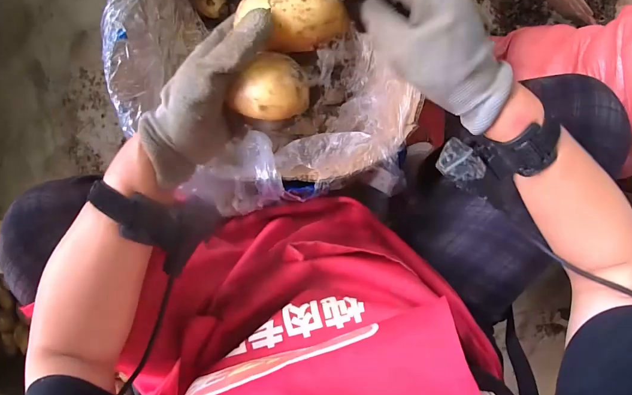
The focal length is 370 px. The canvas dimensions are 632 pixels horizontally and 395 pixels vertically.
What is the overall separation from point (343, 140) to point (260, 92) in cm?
28.5

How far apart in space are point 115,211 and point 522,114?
31.0 cm

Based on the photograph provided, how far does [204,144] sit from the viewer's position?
0.27 metres

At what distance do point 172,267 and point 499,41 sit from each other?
2.282 feet

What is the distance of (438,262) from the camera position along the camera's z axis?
420 mm

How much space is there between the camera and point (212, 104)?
250 mm

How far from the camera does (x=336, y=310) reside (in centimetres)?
33.0

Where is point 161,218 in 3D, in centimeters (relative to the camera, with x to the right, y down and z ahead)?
(-12.4, 1.6, 27.7)

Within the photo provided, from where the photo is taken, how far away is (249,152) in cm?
51.4

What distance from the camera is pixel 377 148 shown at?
45.7cm

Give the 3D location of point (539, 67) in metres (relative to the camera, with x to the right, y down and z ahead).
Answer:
(0.385, -0.234, 0.530)

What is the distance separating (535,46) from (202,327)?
27.24 inches

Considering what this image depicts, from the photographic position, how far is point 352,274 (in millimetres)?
344

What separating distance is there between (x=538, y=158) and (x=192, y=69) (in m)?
0.26

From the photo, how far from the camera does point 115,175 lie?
25.8cm

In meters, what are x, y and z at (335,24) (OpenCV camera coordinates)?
(0.011, -0.122, 0.240)

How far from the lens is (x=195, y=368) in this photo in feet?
1.08
